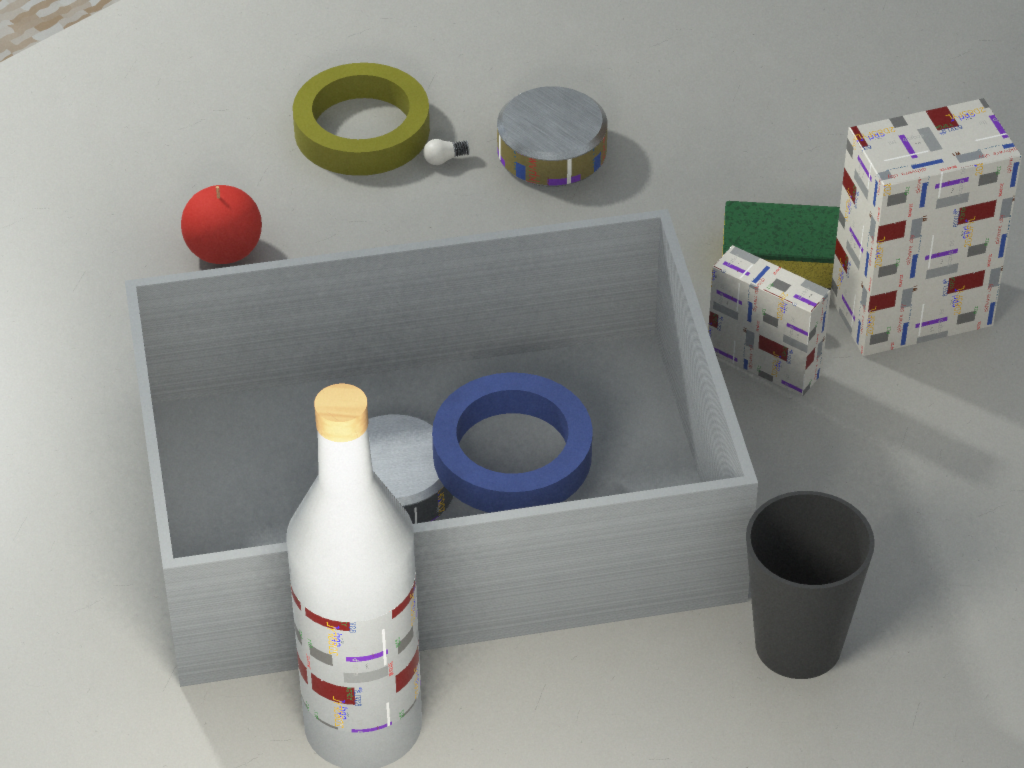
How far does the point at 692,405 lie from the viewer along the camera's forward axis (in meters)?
1.956

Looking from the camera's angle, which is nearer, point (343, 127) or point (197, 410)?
point (197, 410)

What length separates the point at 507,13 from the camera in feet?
7.618

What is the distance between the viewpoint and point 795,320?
1977 mm

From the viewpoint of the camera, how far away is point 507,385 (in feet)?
6.388

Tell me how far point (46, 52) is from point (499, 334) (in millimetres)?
504

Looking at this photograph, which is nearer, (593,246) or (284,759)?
(284,759)

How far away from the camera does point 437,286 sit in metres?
1.987

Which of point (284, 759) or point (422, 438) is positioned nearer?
point (284, 759)

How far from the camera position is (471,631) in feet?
6.114

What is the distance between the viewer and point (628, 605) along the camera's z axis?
1875 mm

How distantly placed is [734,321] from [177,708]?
48.7cm

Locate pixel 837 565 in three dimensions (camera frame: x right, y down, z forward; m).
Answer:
(0.212, 0.118, 1.844)

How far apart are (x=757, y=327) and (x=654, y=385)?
0.086 meters

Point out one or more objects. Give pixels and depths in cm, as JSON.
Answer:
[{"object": "bottle", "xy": [354, 598], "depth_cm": 167.8}, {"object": "sponge", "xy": [785, 236], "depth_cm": 209.2}]

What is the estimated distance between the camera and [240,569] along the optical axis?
1.776 metres

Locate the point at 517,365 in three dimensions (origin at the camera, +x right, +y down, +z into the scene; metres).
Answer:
(0.004, -0.013, 2.043)

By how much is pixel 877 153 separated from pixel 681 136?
0.292 m
